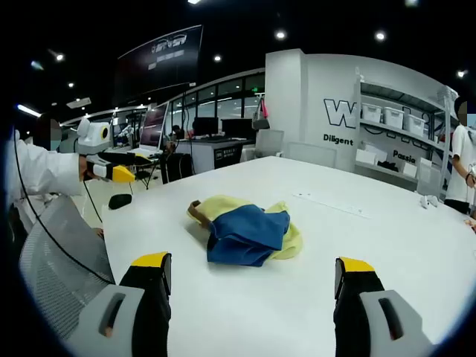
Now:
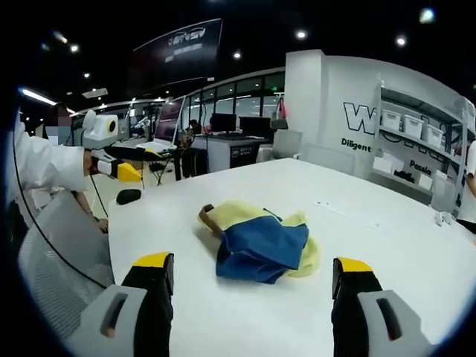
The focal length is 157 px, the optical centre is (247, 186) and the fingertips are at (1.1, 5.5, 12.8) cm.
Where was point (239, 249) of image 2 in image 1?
[226, 234]
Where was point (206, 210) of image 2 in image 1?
[194, 205]
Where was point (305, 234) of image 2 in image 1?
[286, 219]
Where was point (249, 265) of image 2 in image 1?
[236, 248]
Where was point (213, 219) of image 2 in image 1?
[201, 212]
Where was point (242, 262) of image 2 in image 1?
[229, 246]
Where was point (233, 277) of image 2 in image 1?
[222, 262]
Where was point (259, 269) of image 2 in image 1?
[246, 252]
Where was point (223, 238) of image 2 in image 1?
[212, 229]
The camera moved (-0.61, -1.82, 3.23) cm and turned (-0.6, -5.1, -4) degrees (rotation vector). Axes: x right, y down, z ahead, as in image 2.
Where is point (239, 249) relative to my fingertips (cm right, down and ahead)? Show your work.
Match in image 1: (226, 234)
Lens distortion: too large to triangulate
Depth by eye ≈ 21.7 cm
Right of the camera ≈ -1.1 cm
Down from the camera ≈ 9.3 cm
Offset = (right, down, depth) - fingertips = (-1.1, 9.3, 21.7) - (1.1, 5.5, 12.8) = (-2.2, 3.8, 8.9) cm
Would closing now pinch that exact spot? no
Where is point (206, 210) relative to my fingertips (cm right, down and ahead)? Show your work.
Match in image 1: (194, 205)
Lens distortion: small
Corrected for the turn = (194, 205) rotated by (0.6, 5.1, 4) degrees = (208, 200)
Shift in y = 200 - 210 = -10 px
Pixels from centre = 200 - 186 = 14 px
Depth = (focal length · move down - pixels from centre · move ahead) / shift = (157 · (-1.82) - 14 · 3.23) / (-10) = (-285.74 - 45.22) / (-10) = -330.96 / (-10) = 33.1 cm
Right of the camera ≈ -8.9 cm
Down from the camera ≈ 5.4 cm
Offset = (right, down, depth) - fingertips = (-8.9, 5.4, 33.1) - (1.1, 5.5, 12.8) = (-10.0, -0.1, 20.3) cm
Would closing now pinch that exact spot? no
